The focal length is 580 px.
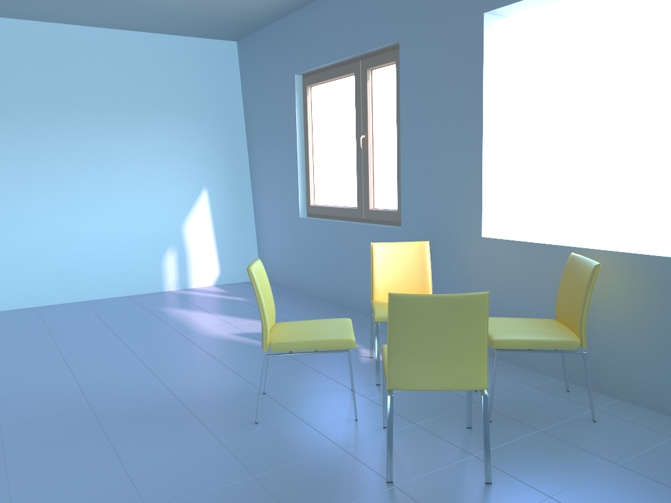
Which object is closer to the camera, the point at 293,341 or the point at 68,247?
the point at 293,341

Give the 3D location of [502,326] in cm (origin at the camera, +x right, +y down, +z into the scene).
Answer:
(78, 35, 272)

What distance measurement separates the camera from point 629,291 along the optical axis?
2686mm

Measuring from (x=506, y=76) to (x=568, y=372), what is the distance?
1.71m

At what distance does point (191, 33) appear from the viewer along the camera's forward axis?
572 centimetres

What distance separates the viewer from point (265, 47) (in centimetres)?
557

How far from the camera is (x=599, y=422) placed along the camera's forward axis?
254 centimetres

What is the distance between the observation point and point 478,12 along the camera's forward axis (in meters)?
3.29

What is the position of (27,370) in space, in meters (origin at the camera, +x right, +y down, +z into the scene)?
(-1.82, 0.70, 3.43)

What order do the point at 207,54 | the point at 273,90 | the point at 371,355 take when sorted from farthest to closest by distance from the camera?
the point at 207,54 > the point at 273,90 > the point at 371,355

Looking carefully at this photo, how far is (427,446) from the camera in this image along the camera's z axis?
2.36m

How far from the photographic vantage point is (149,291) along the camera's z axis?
561 cm

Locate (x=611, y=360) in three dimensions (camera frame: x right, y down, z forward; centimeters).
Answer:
(133, 53, 280)

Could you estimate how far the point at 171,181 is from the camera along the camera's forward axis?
570 centimetres

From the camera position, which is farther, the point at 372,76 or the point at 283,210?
the point at 283,210

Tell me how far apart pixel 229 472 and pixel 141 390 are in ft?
3.54

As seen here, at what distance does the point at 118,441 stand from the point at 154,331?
1.82 meters

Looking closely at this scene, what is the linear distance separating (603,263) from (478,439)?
107 centimetres

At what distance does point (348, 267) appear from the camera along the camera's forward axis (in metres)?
4.68

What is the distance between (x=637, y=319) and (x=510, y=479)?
1.08 metres

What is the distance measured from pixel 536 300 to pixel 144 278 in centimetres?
380

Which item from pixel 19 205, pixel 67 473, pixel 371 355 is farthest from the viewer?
pixel 19 205

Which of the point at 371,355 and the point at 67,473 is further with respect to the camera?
the point at 371,355
